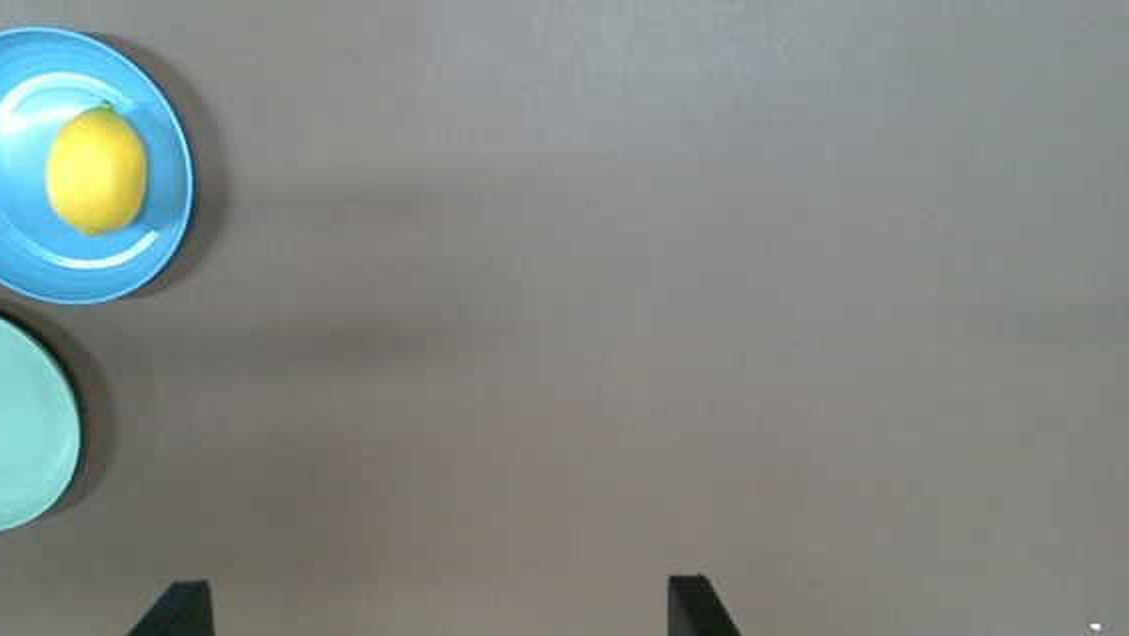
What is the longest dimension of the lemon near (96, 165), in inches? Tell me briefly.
The actual length of the lemon near (96, 165) is close to 3.4 inches.

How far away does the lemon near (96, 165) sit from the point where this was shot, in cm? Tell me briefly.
The distance from the camera to the lemon near (96, 165) is 51.5 centimetres.

